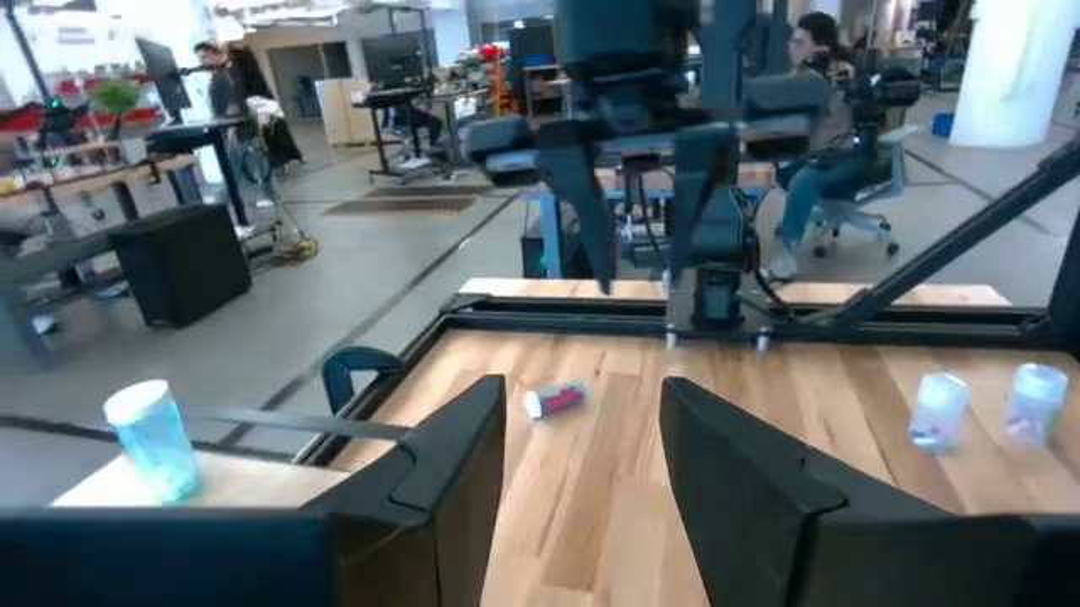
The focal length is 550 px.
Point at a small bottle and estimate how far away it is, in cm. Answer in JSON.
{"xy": [935, 430], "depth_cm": 46.3}
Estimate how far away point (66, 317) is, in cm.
317.9
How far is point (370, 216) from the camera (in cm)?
458.2
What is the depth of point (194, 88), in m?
3.601
